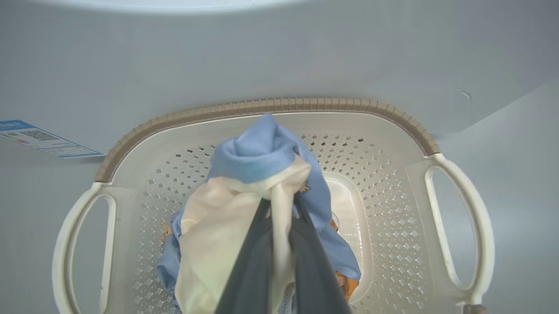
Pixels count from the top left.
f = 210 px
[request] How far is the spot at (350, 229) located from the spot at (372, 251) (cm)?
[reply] 3.7
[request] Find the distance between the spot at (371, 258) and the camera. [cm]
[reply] 27.0
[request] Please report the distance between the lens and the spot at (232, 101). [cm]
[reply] 19.5
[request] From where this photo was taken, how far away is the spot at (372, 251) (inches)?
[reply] 10.6
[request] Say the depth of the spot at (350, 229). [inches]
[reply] 11.2
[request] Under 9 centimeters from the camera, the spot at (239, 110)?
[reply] no
